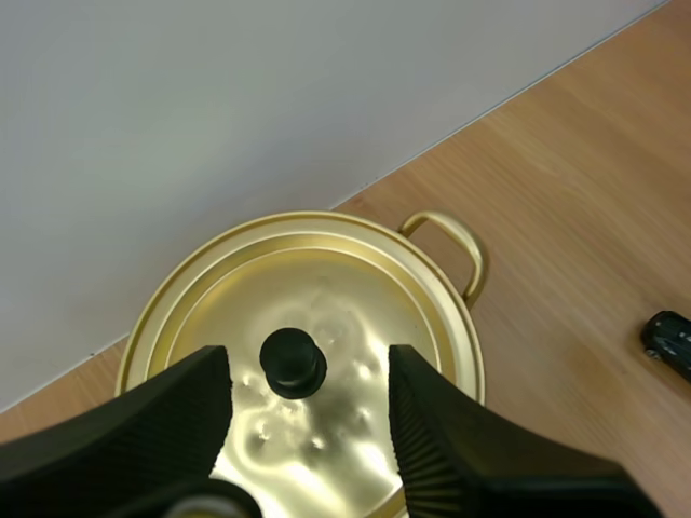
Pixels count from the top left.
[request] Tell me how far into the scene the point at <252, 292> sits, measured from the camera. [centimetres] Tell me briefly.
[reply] In camera coordinates, the point at <252, 292> has a depth of 22.0 centimetres.
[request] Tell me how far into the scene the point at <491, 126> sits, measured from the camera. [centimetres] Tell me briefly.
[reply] In camera coordinates, the point at <491, 126> has a depth of 35.1 centimetres.
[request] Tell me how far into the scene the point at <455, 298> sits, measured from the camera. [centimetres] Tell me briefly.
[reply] In camera coordinates, the point at <455, 298> has a depth of 21.0 centimetres.
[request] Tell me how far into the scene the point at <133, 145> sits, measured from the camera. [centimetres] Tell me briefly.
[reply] In camera coordinates, the point at <133, 145> has a depth of 18.1 centimetres.
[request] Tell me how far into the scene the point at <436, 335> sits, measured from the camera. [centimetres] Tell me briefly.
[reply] In camera coordinates, the point at <436, 335> has a depth of 20.5 centimetres.
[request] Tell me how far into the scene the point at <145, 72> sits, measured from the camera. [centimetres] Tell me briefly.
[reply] In camera coordinates, the point at <145, 72> has a depth of 16.0 centimetres.
